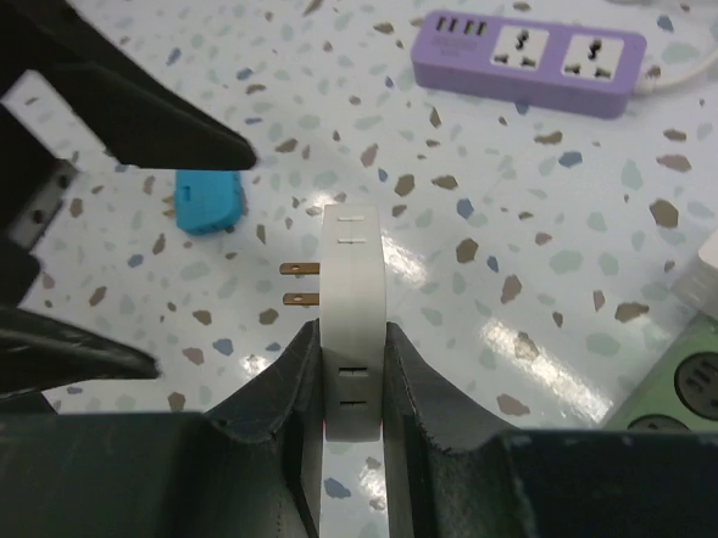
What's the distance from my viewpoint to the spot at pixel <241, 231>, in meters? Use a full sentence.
In this image, the depth of the spot at pixel <241, 231> is roughly 0.39 meters.
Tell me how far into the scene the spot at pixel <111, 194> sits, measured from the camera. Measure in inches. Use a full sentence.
The distance from the camera to the spot at pixel <111, 194> is 17 inches.
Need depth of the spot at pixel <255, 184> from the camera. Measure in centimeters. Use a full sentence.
The range from the camera to the spot at pixel <255, 184> is 40 centimeters.
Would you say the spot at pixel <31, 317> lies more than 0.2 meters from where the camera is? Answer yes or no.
No.
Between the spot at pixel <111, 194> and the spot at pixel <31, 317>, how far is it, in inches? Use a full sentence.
A string stretched from the spot at pixel <31, 317> to the spot at pixel <111, 194> would measure 14 inches.
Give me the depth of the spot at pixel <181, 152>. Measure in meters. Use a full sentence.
The depth of the spot at pixel <181, 152> is 0.20 meters.
